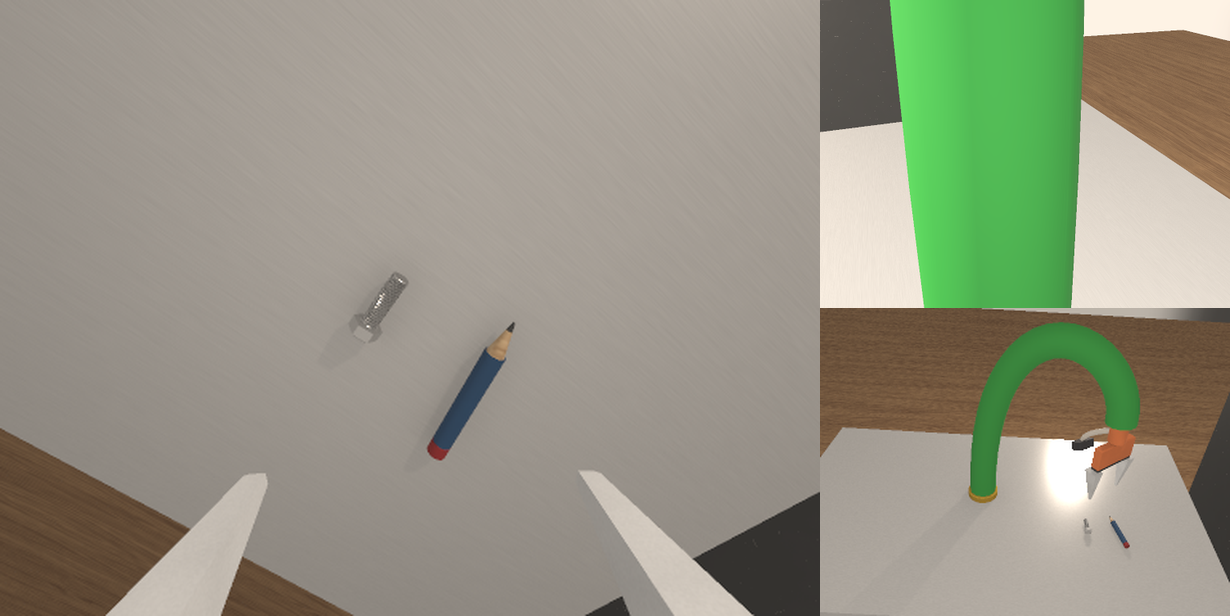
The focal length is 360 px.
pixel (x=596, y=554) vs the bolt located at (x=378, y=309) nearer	bolt located at (x=378, y=309)
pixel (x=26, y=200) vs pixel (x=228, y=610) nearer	pixel (x=26, y=200)
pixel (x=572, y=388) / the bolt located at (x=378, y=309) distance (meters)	0.148
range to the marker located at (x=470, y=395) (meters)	0.242
